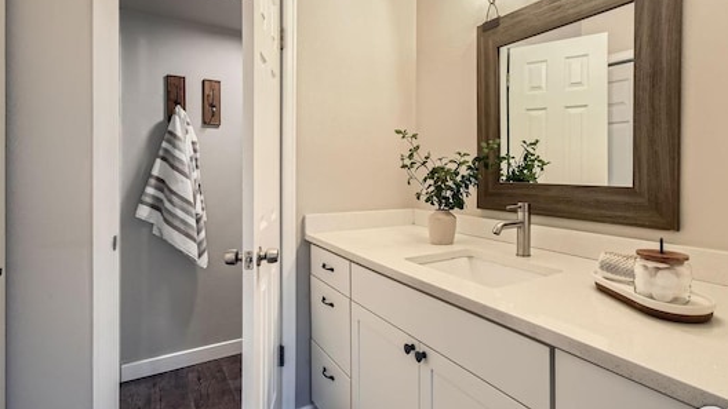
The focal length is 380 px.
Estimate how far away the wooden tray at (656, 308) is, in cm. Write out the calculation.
Edge pixels: (595, 287), (714, 309)
Actual span ≈ 23.5 cm
Apparent span = √((714 − 595)² + (309 − 287)²) = 121 px
Depth = focal length × actual span ÷ apparent span = 380 × 23.5 ÷ 121 = 73.8 cm
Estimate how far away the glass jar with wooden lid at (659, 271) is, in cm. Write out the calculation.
Edge pixels: (662, 238), (662, 302)
Actual span ≈ 12.7 cm
Apparent span = 302 − 238 = 64 px
Depth = focal length × actual span ÷ apparent span = 380 × 12.7 ÷ 64 = 75.4 cm
